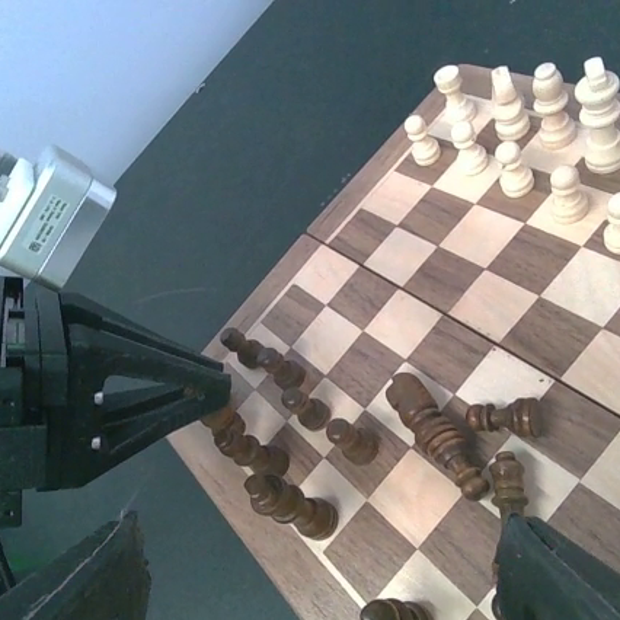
Which way and how far, horizontally and vertically, to line the fingers up with the pale chessmen near [597, 88]?
Options: right: 111 mm, down: 68 mm | left: 111 mm, up: 68 mm | right: 111 mm, up: 68 mm | left: 111 mm, down: 68 mm
Answer: right: 111 mm, up: 68 mm
How big is the gap between the gripper tips and the board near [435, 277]?
Options: 102 mm | 25 mm | 50 mm | 208 mm
Answer: 208 mm
Give the along-axis distance from the fingertip plane to the pale chessmen near [597, 88].
Options: 64 mm | 181 mm | 90 mm | 128 mm
Answer: 181 mm
